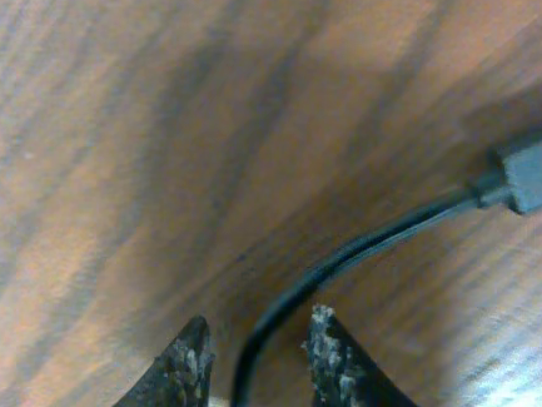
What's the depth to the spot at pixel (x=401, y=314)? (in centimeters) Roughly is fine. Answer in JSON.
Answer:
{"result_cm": 10}
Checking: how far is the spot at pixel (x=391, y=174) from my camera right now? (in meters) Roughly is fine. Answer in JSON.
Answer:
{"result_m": 0.10}
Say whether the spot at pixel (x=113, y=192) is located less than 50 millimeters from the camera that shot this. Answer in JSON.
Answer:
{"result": false}
